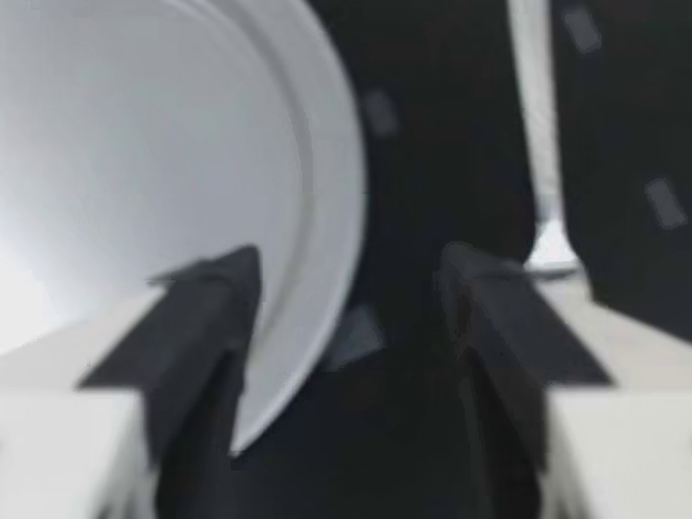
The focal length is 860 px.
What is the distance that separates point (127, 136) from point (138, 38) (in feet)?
0.138

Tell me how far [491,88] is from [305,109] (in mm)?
77

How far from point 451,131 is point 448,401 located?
0.358 ft

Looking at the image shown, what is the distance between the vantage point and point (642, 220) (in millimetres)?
342

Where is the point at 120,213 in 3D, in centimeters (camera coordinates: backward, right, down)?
(-35.2, -9.2, -1.9)

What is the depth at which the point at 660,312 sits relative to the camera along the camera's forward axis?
1.110 feet

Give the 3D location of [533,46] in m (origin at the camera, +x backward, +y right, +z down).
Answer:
(-0.352, 0.077, -0.087)

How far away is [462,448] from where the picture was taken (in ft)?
1.111

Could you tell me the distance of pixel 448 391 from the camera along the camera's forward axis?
0.341 m

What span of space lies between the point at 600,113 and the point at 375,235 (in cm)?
10.3

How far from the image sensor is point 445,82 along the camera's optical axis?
354 mm

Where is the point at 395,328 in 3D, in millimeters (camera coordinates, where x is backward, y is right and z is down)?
(-346, 20, 28)

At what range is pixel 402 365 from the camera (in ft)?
1.129

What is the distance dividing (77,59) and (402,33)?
136 millimetres

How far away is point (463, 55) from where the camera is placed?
1.164 ft

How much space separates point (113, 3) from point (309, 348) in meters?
0.167

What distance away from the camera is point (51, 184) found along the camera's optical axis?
0.356 meters

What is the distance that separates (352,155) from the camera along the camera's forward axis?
344 millimetres
